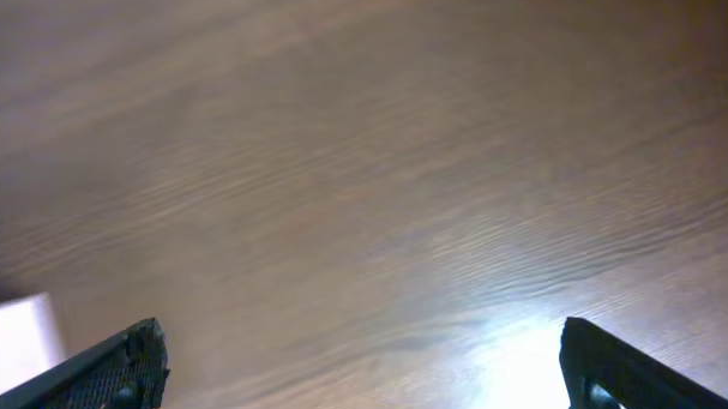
distance from camera to the spot at <617, 116>? Answer in a sentence. -> It's 33.2 cm away.
dist the spot at <307, 257> to the spot at <522, 116>? Tell me briefly. -> 21.3 cm or so.
Compute the depth of the spot at <307, 257> in camera coordinates. Answer in a sentence. -> It's roughly 31.6 cm from the lens.
Depth estimate for the spot at <417, 326>, please. Answer in a sentence. -> I'd say 31.9 cm.
Say the depth of the spot at <392, 331>. Tell me briefly. -> Roughly 31.8 cm from the viewpoint.
Can you tell how far the spot at <522, 116> is from the camera? Answer in a sentence. -> It's roughly 32.8 cm from the lens.
camera to the spot at <457, 40> distance pls
Answer in a sentence. -> It's roughly 32.7 cm from the lens.
Is the spot at <449, 114> more than 20 cm from where the picture was taken? Answer yes or no. -> Yes.
